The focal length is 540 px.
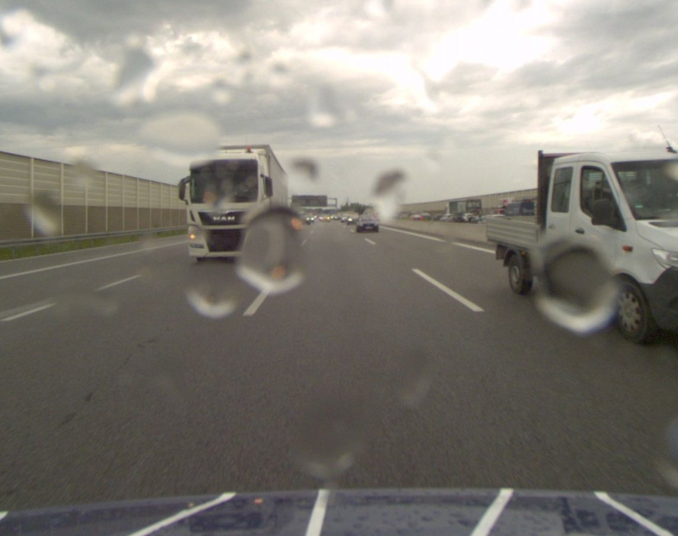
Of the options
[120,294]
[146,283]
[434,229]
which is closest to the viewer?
[120,294]

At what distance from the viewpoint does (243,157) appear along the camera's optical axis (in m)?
17.3

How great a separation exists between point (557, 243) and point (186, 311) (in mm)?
6153

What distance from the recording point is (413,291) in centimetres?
1112

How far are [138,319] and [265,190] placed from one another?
978 centimetres

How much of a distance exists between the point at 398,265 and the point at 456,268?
69.8 inches

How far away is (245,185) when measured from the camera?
1901 cm

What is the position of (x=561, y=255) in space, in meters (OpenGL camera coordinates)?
(3.39, 0.21, -8.27)

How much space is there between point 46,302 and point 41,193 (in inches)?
1128

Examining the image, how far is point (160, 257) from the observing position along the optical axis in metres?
21.5

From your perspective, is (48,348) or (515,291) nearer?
(48,348)

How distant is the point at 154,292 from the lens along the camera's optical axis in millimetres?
11794

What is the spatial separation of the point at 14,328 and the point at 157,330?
7.81 ft

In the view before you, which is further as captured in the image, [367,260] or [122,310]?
[367,260]

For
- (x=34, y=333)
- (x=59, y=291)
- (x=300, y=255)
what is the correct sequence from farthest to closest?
(x=300, y=255), (x=59, y=291), (x=34, y=333)

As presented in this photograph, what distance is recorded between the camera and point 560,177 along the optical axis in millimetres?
9452

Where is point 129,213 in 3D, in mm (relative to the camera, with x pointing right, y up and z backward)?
(-19917, 5329, -50763)

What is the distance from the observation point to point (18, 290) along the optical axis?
41.8 feet

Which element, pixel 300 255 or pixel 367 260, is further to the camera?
pixel 300 255

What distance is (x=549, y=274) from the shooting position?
27.1 ft

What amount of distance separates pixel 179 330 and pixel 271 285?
4.54 m

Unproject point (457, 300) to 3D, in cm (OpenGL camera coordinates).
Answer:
(214, -55, -988)

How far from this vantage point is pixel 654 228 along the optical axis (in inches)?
330
